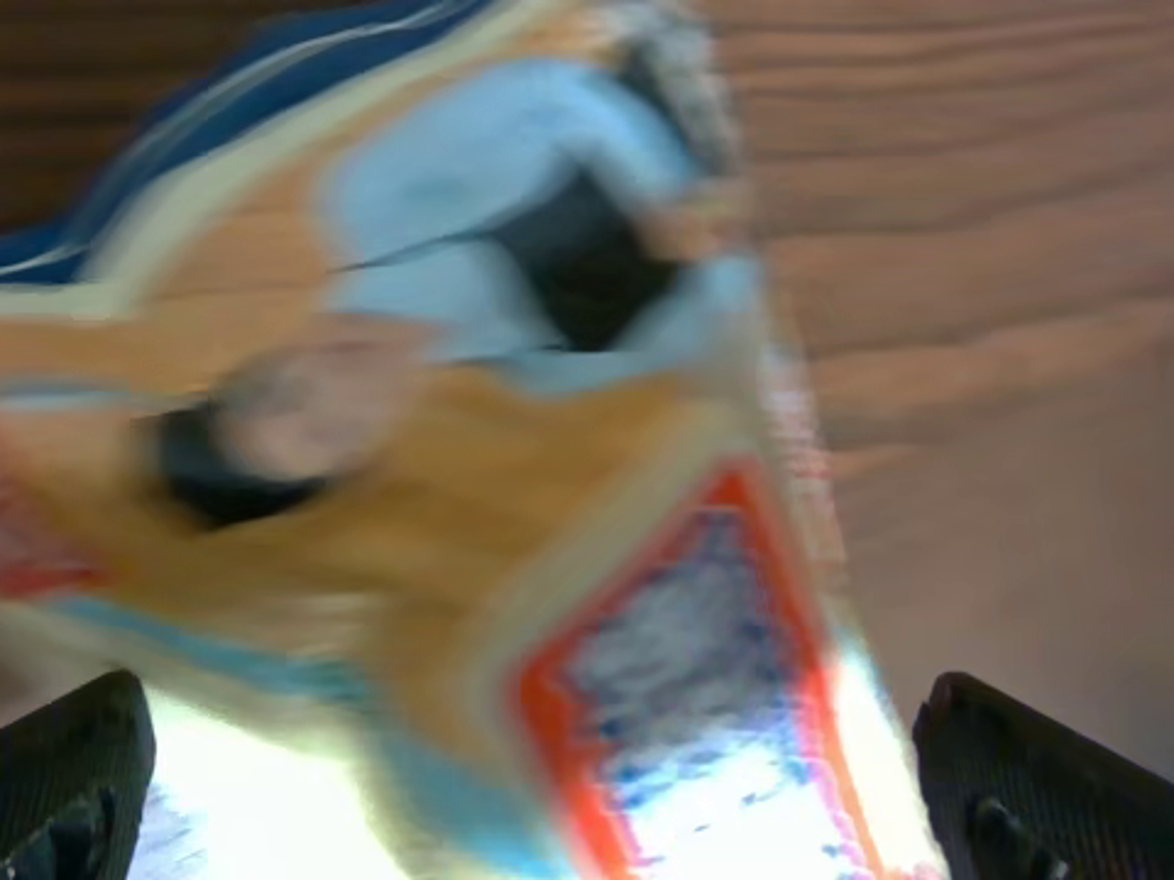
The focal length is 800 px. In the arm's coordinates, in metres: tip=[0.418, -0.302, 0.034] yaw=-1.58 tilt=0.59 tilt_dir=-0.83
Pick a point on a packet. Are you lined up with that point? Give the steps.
Packet: pixel (321, 436)
Where the gripper would land: (417, 632)
Error right in the picture ≈ -0.015 m
Error up in the picture ≈ 0.033 m
Picture right, in the arm's axes = (cos(yaw), sin(yaw)) = (cos(-1.58), sin(-1.58)) = (-0.009, -1.000)
Picture up, in the arm's axes = (-sin(yaw), cos(yaw)) = (1.000, -0.009)
Move = error right × picture right + error up × picture up = -0.015 × (-0.009, -1.000) + 0.033 × (1.000, -0.009) = (0.033, 0.015) m
Target = tip + move = (0.418, -0.302) + (0.033, 0.015) = (0.451, -0.287) m
Length of the move = √(0.033² + 0.015²) = 0.036 m
Lined up (within 0.02 m)? 0.036 ≥ 0.02, so no
